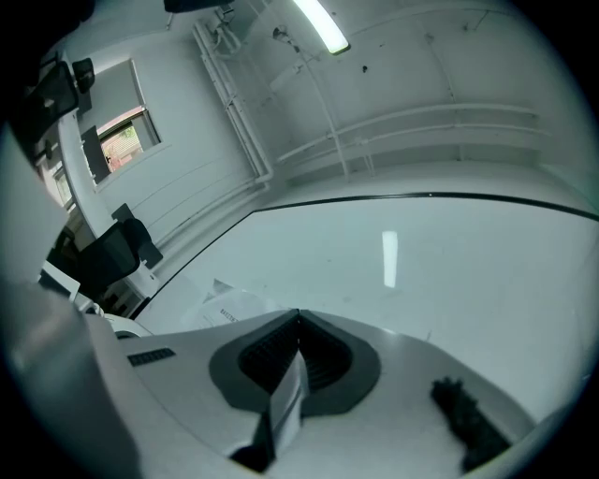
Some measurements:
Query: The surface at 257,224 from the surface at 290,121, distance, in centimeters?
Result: around 263.9 centimeters
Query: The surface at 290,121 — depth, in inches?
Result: around 82.3 inches
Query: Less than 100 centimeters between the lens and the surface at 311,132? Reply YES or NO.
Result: NO
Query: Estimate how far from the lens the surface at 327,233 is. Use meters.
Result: around 0.229 meters
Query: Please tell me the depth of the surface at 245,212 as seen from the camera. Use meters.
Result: around 2.208 meters
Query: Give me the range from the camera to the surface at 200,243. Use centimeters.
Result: around 173.7 centimeters
